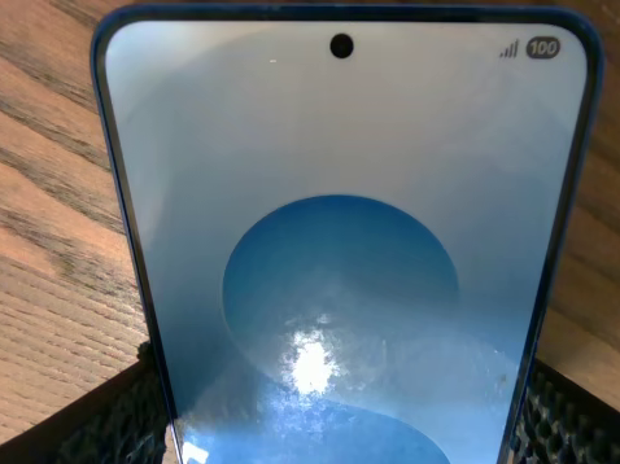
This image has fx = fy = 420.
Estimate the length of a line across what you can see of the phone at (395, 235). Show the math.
Real size ≈ 7.4 cm
Endpoints: (127, 235), (562, 235)
Size in pixels = 562 - 127 = 435 px
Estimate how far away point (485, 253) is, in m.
0.072
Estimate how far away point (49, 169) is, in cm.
7.8
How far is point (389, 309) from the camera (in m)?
0.076
